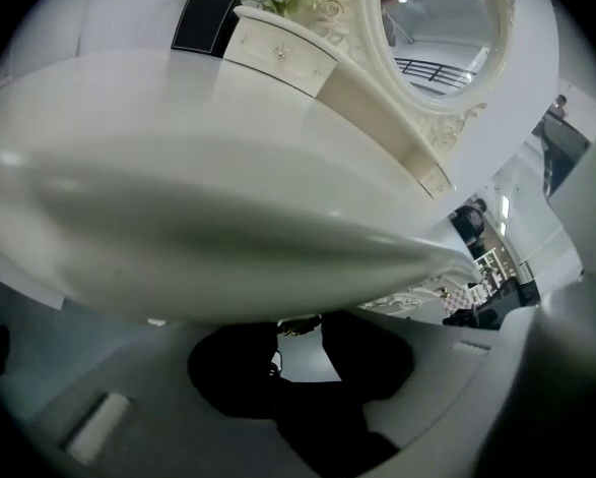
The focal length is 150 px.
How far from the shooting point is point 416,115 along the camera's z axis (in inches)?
12.04

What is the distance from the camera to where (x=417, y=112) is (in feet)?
0.97

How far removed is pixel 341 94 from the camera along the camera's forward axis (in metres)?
0.24

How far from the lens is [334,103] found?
277 mm

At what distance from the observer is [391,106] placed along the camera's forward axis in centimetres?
22.1

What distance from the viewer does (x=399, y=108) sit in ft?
0.73
